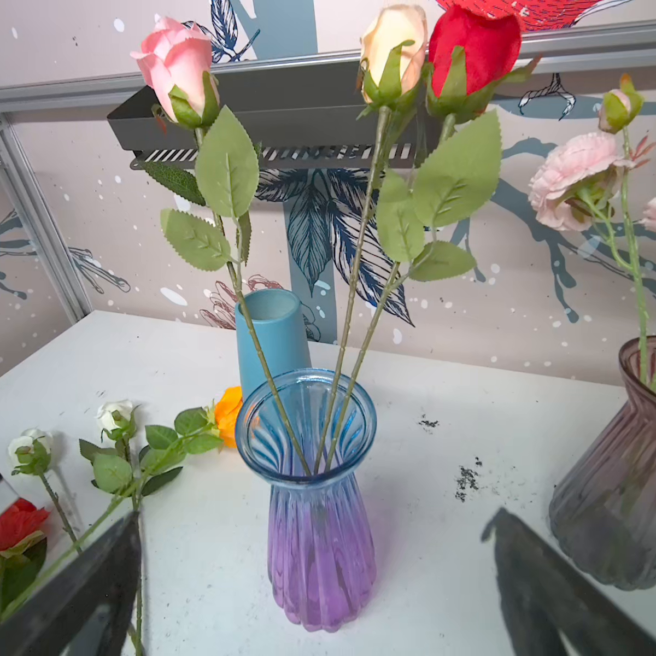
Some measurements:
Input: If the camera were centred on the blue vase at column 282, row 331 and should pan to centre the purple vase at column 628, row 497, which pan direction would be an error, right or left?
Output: left
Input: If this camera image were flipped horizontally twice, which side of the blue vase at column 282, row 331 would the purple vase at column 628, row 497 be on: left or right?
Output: right
